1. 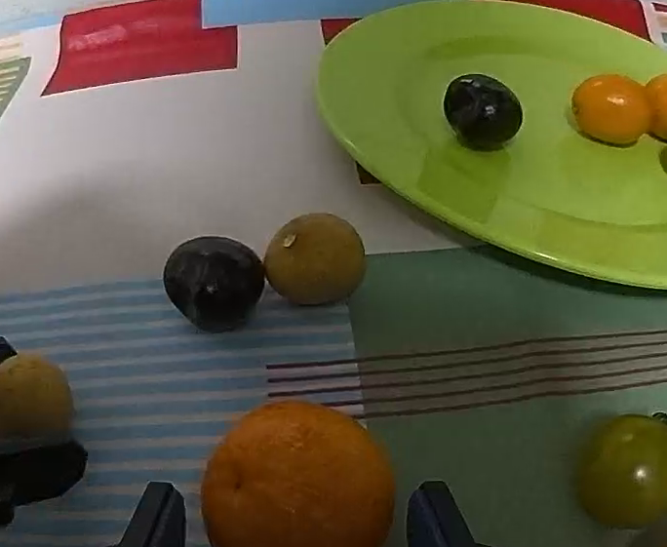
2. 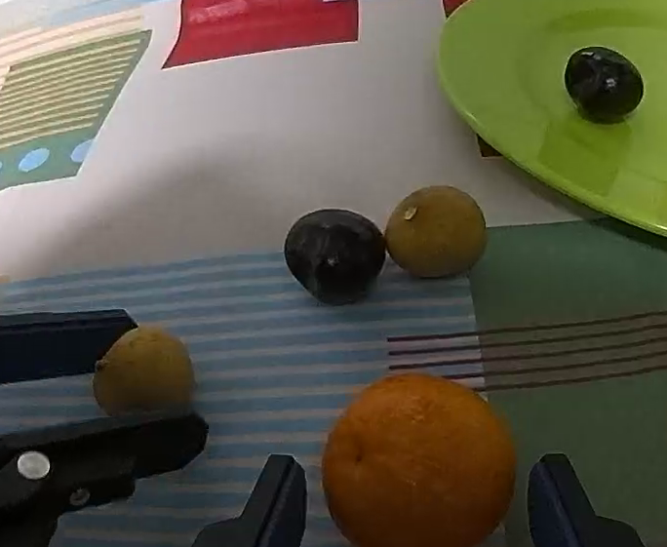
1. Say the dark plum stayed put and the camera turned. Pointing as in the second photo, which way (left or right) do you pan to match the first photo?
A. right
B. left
A. right
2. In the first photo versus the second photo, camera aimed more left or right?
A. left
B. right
B. right
